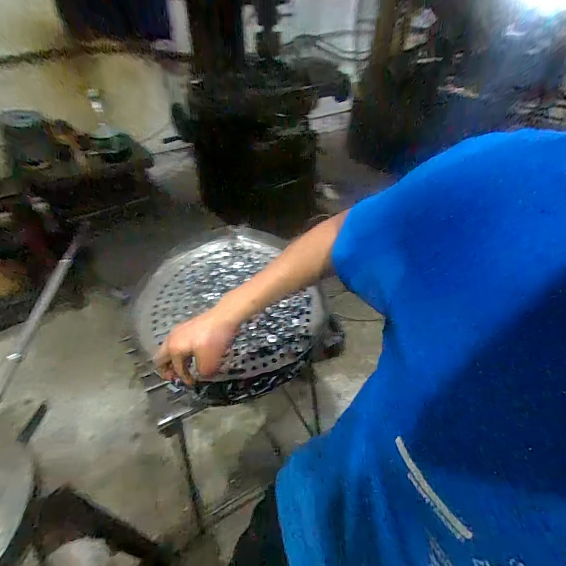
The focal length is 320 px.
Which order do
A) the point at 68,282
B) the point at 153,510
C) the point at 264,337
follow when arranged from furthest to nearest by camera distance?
the point at 68,282
the point at 153,510
the point at 264,337

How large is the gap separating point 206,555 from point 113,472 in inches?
18.45

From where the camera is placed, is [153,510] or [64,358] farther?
[64,358]

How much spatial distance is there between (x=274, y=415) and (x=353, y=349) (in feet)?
1.50

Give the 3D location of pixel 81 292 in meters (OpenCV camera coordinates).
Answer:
(-0.986, 0.048, 1.570)

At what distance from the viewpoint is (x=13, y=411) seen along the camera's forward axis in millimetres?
1160

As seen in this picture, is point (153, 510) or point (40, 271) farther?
point (40, 271)

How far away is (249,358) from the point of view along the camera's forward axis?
1.940 feet

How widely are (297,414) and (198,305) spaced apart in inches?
33.04

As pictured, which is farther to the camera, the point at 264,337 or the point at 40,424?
the point at 40,424

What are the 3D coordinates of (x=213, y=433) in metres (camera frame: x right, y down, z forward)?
(-0.266, 0.577, 1.231)

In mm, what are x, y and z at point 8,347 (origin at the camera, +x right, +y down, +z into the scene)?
(-1190, 279, 1391)

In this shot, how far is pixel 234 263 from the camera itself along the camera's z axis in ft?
2.49

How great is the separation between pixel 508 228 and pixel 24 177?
4.026ft

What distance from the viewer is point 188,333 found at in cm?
42.8

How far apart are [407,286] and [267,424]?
1.15 meters

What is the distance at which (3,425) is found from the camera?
1.12 m

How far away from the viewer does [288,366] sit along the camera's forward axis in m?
0.61

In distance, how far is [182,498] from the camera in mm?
1171

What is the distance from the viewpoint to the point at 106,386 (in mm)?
1353

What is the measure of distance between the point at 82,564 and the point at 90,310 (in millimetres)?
1359

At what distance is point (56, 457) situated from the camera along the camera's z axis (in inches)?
45.75

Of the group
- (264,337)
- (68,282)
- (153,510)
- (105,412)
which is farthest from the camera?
(68,282)
